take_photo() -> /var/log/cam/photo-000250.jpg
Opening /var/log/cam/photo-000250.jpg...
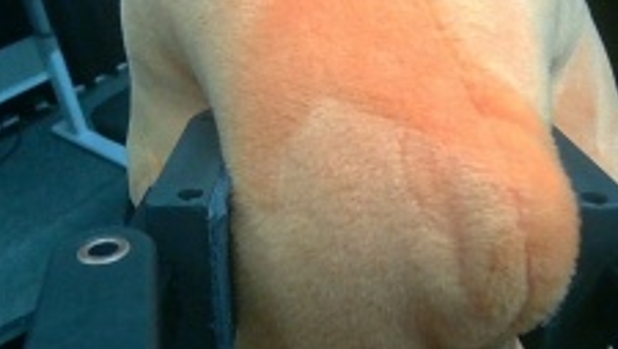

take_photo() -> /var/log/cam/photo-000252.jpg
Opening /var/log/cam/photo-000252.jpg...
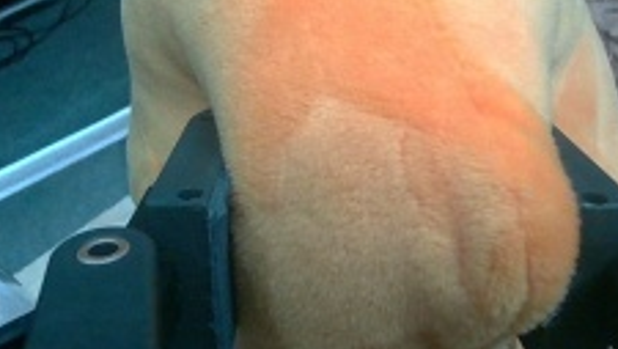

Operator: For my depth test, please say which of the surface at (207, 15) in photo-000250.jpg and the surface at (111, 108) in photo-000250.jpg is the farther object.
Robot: surface at (111, 108) in photo-000250.jpg
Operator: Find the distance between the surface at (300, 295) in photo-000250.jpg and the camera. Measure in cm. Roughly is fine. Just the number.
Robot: 8
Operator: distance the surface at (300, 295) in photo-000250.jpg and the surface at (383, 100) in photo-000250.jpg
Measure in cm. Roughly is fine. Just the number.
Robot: 3
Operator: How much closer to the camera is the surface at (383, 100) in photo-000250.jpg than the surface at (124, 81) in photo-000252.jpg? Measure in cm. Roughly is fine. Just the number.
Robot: 157
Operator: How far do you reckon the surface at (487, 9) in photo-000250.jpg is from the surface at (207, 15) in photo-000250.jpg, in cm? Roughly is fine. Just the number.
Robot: 4
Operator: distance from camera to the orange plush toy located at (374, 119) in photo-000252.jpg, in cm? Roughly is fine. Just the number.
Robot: 8
